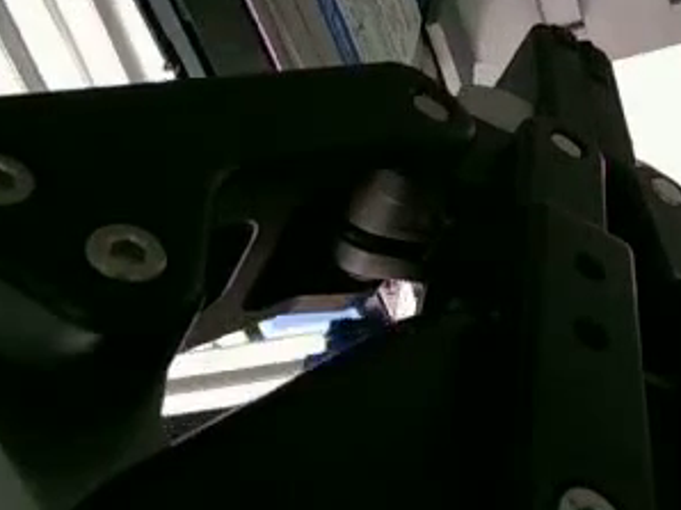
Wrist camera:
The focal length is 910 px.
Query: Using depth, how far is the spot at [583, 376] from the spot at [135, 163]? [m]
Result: 0.046 meters.
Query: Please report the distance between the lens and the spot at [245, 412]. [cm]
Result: 7.5 centimeters.
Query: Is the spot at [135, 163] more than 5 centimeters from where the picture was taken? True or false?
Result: True.
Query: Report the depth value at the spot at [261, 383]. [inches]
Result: 17.3 inches.
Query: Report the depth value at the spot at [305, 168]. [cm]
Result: 10.0 centimeters.
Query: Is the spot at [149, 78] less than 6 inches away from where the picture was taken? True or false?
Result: False.
